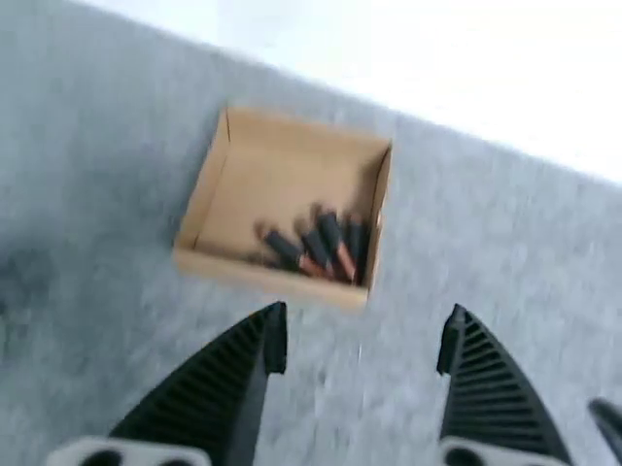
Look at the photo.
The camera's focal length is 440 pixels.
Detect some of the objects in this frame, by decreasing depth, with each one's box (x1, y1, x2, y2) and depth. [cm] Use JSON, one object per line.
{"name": "cardboard box", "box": [174, 108, 391, 308], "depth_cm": 42.1}
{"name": "black and orange marker", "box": [345, 213, 369, 283], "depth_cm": 38.0}
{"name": "black and orange marker", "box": [315, 205, 356, 283], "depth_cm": 37.6}
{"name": "black and orange marker", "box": [294, 218, 335, 280], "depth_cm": 37.5}
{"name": "black and orange marker", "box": [257, 223, 328, 279], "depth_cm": 37.1}

